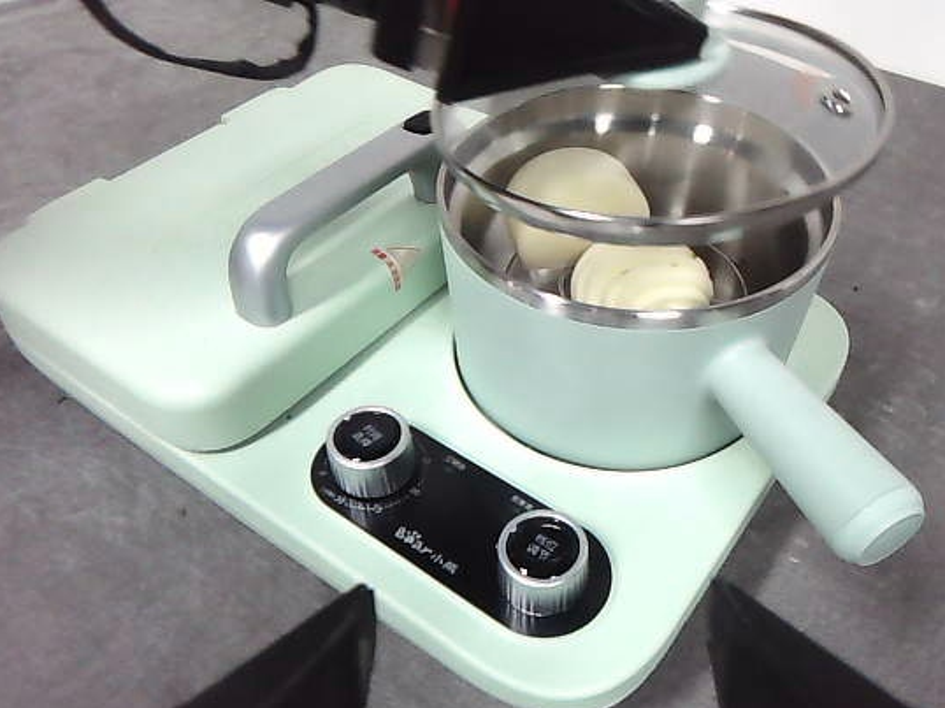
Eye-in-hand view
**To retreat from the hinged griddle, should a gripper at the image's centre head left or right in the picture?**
Right

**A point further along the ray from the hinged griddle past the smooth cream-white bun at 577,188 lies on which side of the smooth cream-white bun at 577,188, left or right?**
Right

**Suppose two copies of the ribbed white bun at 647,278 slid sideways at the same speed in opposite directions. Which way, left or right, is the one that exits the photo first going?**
Right

